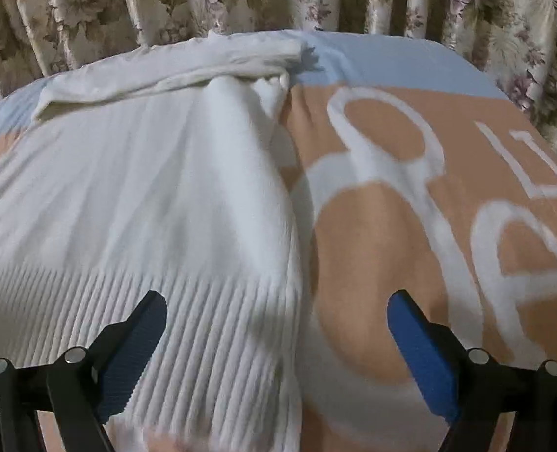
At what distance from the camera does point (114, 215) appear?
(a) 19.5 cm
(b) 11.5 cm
a

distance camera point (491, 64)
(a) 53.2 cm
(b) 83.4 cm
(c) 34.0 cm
a

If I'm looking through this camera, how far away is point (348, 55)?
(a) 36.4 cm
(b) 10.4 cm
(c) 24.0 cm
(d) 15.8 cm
a

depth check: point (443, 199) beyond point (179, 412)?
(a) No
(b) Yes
b

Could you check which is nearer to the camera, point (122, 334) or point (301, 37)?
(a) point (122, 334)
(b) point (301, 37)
a

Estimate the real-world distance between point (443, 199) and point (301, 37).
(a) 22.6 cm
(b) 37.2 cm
b

